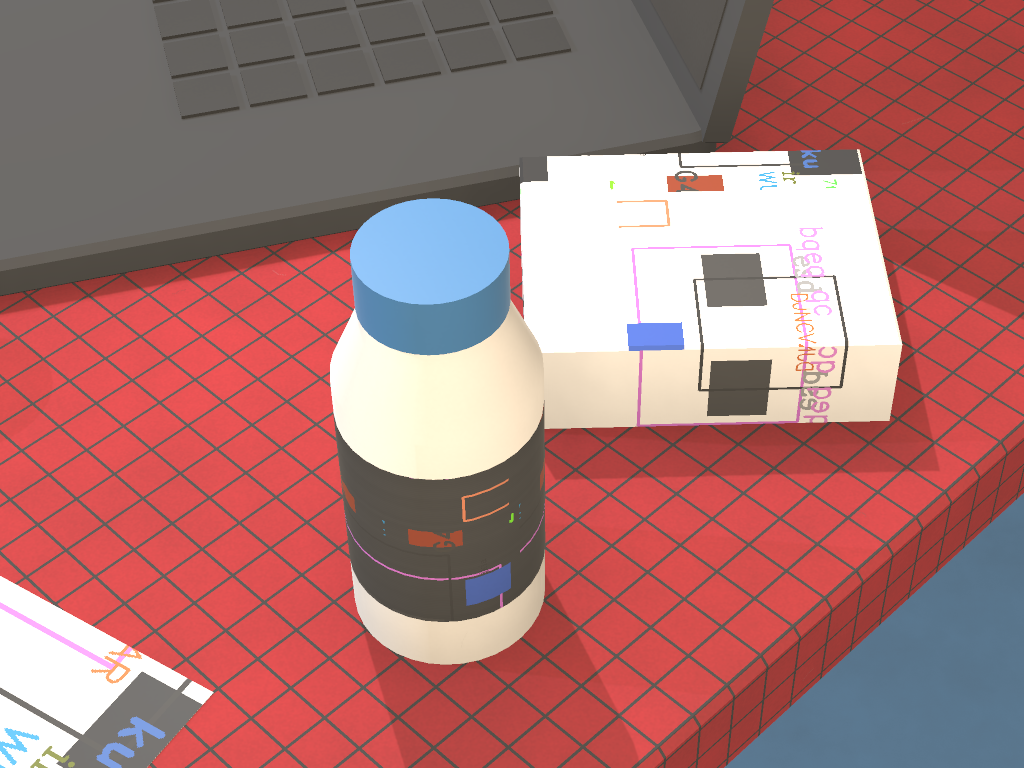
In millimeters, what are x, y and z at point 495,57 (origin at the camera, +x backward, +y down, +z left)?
(-567, -92, 5)

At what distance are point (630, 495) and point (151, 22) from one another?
0.717 ft

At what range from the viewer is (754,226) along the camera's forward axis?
493mm

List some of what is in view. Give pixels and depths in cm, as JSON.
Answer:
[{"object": "bottle", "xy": [440, 436], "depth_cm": 38.5}]

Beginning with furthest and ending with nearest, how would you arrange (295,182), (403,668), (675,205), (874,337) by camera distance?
(295,182) → (675,205) → (874,337) → (403,668)

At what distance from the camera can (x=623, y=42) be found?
57.3 cm

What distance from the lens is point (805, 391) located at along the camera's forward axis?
0.47 m

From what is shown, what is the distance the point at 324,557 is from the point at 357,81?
0.16 meters

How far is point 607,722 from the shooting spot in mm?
424

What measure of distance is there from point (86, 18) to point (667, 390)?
0.22m

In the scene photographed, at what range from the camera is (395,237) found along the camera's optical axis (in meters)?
0.38

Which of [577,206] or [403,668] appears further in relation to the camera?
[577,206]

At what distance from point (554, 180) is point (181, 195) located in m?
0.10

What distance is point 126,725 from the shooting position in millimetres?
425

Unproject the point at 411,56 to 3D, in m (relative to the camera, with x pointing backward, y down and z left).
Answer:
(-0.568, -0.092, 0.028)

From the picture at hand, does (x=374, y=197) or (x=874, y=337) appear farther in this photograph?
(x=374, y=197)

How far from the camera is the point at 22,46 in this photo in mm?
576

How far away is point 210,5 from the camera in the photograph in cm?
58.7
